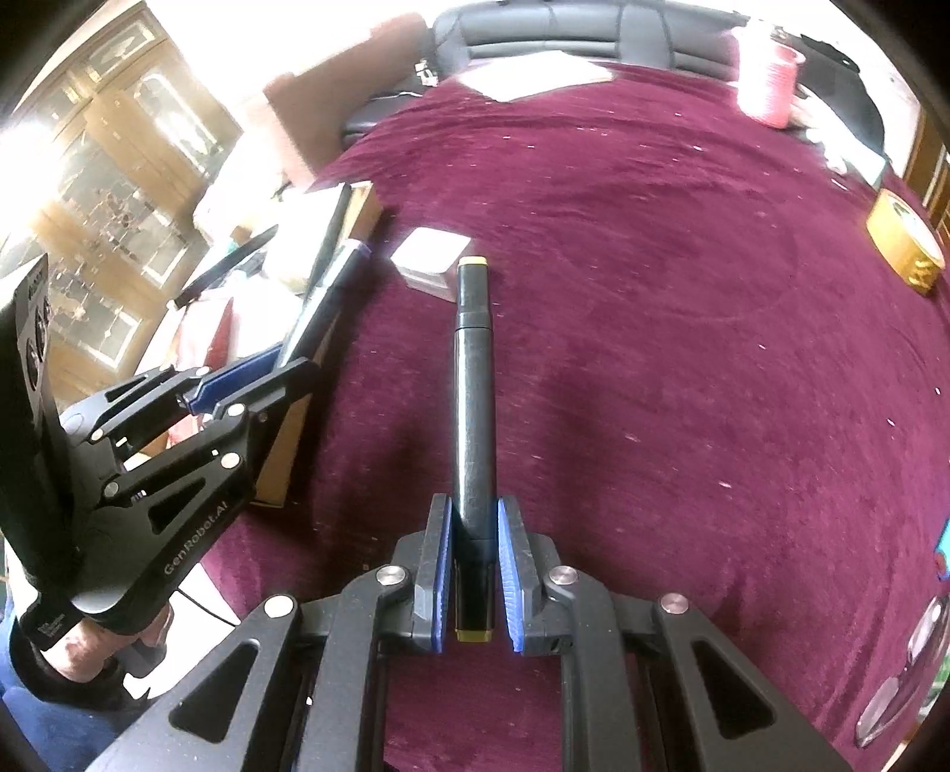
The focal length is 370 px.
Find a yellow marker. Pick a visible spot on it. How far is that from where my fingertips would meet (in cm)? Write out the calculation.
Where the fingertips would meet: pixel (472, 509), depth ≈ 12.9 cm
Yellow marker: pixel (473, 404), depth ≈ 12.1 cm
Forward = object depth - fingertip depth = 12.1 - 12.9 = -0.8 cm
Right of the fingertips ≈ 0.0 cm
Down from the fingertips ≈ -3.8 cm
Straight-line distance = √(forward² + right² + down²) = √((-0.8)² + 0.0² + (-3.8)²) = 3.9 cm
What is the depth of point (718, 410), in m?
0.177
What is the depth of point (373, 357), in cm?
25.6
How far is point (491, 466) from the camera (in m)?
0.117
